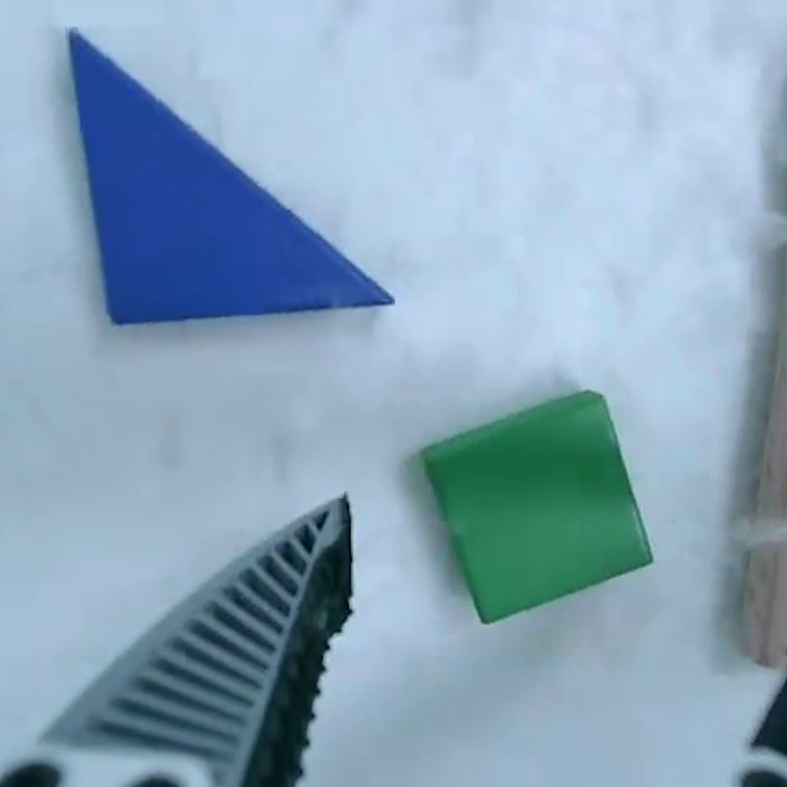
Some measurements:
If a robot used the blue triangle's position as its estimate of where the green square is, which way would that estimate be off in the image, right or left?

Left

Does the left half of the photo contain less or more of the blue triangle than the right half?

More

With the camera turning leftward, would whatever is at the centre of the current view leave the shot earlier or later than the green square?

Later

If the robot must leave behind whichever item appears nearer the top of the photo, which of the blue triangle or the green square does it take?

The green square

